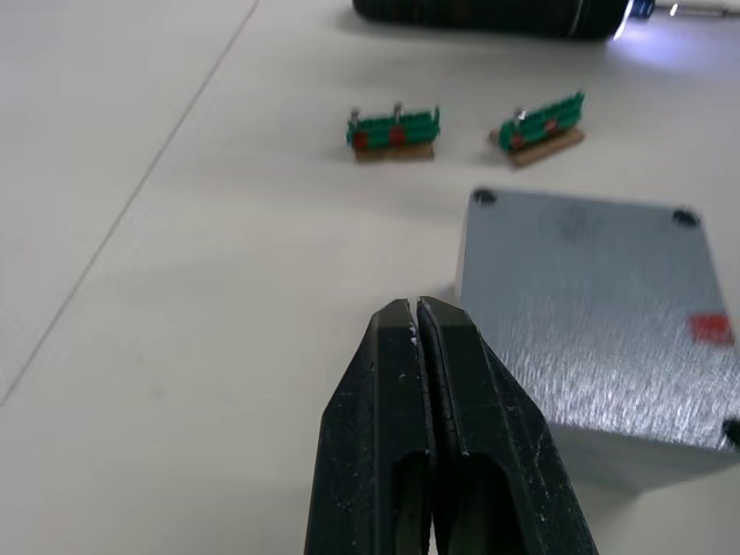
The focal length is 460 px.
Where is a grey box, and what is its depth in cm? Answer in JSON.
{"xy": [594, 297], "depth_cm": 12.3}
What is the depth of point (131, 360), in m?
0.19
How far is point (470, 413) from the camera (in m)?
0.06
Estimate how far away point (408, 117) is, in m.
0.23
